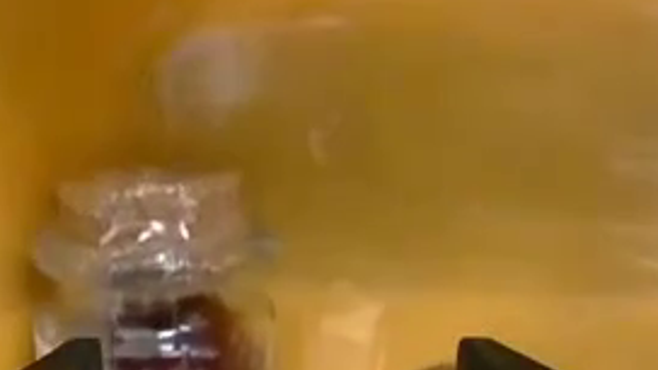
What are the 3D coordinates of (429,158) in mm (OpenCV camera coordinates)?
(17, -4, 140)

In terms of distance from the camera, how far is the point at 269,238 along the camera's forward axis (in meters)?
0.141

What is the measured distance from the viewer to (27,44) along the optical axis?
11.1cm

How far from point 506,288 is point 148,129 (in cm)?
7.0

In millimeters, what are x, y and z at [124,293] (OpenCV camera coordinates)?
(-31, 16, 115)

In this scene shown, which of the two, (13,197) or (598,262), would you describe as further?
(598,262)

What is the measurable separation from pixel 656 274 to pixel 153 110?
0.300 feet

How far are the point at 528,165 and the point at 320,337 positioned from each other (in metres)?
0.048

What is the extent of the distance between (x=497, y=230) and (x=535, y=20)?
0.036 metres

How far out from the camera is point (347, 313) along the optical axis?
5.79 inches

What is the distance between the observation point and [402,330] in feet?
0.482

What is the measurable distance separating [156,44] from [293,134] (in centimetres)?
2.9

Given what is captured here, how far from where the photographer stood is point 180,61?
139 mm

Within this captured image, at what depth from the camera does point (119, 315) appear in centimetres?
11.5

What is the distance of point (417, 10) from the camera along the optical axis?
13.4cm

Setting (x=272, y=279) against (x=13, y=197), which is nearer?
(x=13, y=197)

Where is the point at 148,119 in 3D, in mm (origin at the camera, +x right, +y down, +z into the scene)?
(-33, -12, 141)

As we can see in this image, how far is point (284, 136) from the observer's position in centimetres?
14.1

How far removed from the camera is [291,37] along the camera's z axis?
137 mm

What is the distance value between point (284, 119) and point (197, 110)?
0.016 metres
